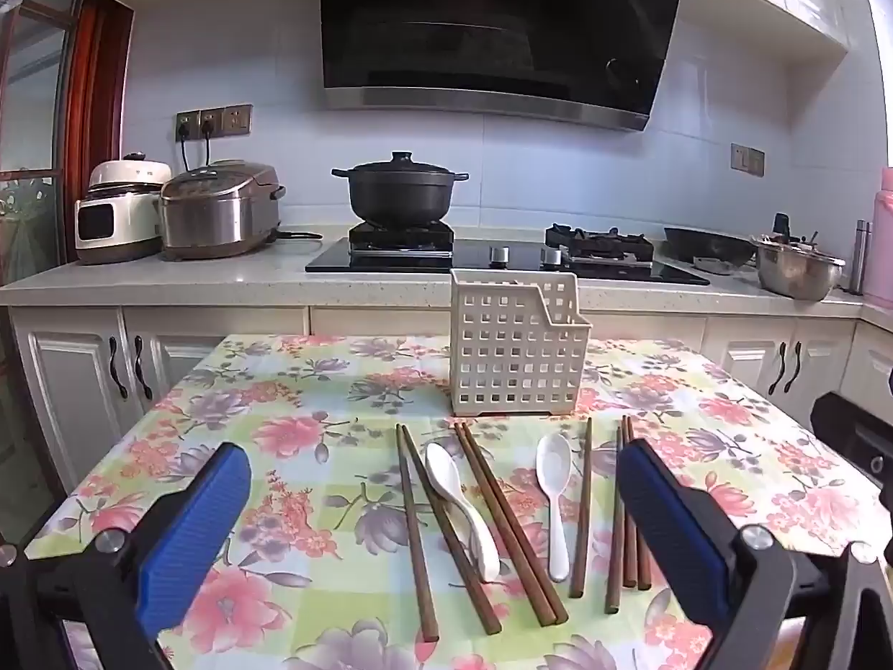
Let's figure out how wide the utensil basket is.
a) 147 millimeters
b) 34 millimeters
c) 71 millimeters
d) 307 millimeters
a
Tell me how far into the scene the utensil basket sits, measured from the camera.
a) 783 millimeters
b) 461 millimeters
c) 1327 millimeters
d) 2251 millimeters
b
What's the depth to the pot?
a) 1395 millimeters
b) 541 millimeters
c) 869 millimeters
d) 337 millimeters
c
Of the table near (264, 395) and the counter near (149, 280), which has the smaller depth?
a) the table
b) the counter
a
